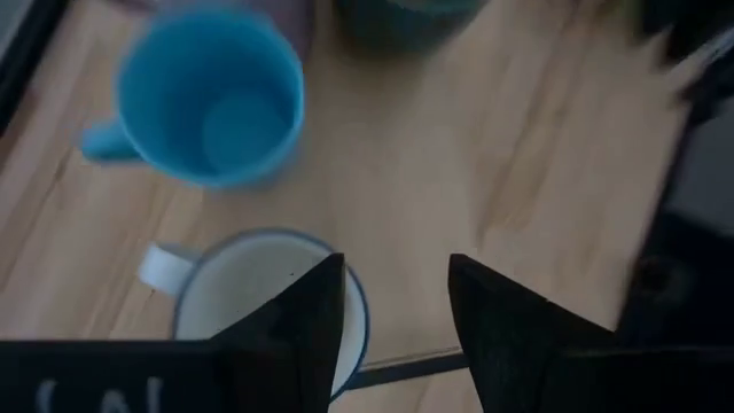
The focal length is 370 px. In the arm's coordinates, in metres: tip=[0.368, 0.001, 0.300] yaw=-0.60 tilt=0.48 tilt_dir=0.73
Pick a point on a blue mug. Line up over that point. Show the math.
Blue mug: pixel (208, 122)
Going straight down, the gripper lands at: (359, 262)
Gap right in the image ≈ -0.103 m
Gap up in the image ≈ 0.094 m
Image right, in the arm's axes = (cos(yaw), sin(yaw)) = (cos(-0.60), sin(-0.60)) = (0.825, -0.565)
Image up, in the arm's axes = (-sin(yaw), cos(yaw)) = (0.565, 0.825)
Move = gap right · image right + gap up · image up = -0.103 · (0.825, -0.565) + 0.094 · (0.565, 0.825) = (-0.032, 0.136) m
Target = tip + move = (0.368, 0.001) + (-0.032, 0.136) = (0.336, 0.137) m
Length of the move = √((-0.032)² + 0.136²) = 0.140 m
Lined up already (within 0.02 m)? 0.140 ≥ 0.02, so no
